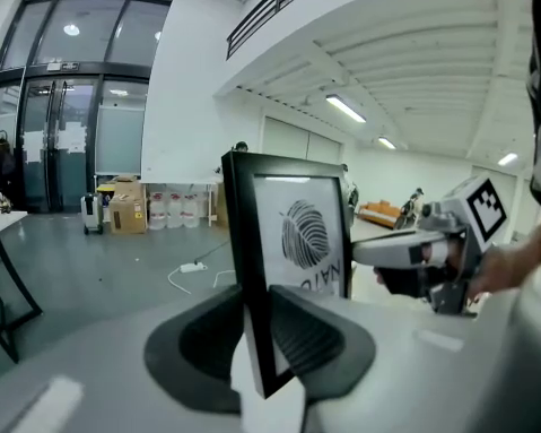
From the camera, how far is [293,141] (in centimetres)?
428.5

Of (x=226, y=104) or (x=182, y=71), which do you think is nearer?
(x=182, y=71)

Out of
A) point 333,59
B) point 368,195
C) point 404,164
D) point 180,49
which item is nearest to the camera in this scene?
point 333,59

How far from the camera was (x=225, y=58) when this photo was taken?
96.21 inches

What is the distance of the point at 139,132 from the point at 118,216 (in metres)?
1.64

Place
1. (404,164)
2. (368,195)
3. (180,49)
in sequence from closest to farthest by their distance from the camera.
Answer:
1. (180,49)
2. (404,164)
3. (368,195)

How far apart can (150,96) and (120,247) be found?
2.44 m

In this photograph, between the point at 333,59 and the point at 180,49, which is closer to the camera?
the point at 333,59

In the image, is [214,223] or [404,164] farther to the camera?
[404,164]

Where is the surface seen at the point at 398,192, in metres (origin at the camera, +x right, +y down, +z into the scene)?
(4.335, -0.717, 5.101)

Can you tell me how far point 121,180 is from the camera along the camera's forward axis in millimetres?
2021

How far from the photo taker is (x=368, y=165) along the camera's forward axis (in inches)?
224.40

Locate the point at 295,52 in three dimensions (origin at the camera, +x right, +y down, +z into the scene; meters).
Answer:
(0.312, -1.726, 1.347)

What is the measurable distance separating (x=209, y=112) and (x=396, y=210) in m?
6.02

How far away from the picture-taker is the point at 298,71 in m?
2.05

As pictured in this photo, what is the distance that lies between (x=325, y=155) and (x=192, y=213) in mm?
4535

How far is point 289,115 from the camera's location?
3778 millimetres

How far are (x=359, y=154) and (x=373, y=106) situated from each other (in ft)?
11.75

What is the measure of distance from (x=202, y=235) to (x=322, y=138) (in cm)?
456.7

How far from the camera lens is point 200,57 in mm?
2192

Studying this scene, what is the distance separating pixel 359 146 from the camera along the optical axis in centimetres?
581.6

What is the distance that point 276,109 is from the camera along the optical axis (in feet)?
11.47

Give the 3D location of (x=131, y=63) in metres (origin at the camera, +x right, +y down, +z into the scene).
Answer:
(-2.441, -2.713, 1.742)
